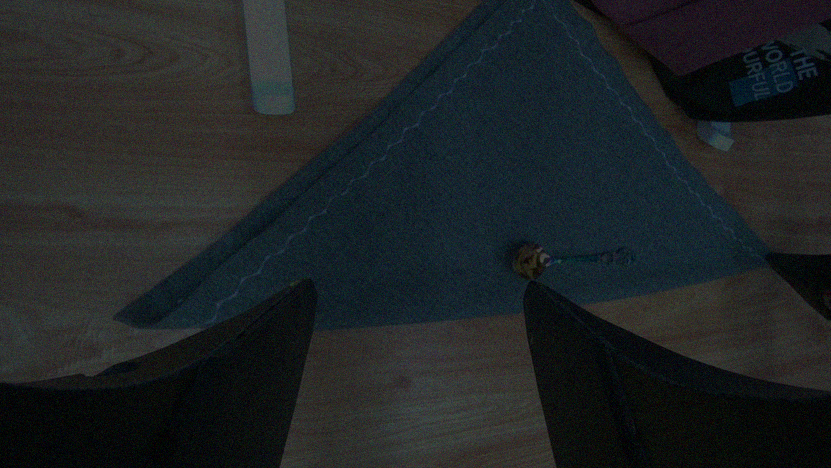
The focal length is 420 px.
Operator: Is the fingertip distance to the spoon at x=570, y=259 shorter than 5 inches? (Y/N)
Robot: N.
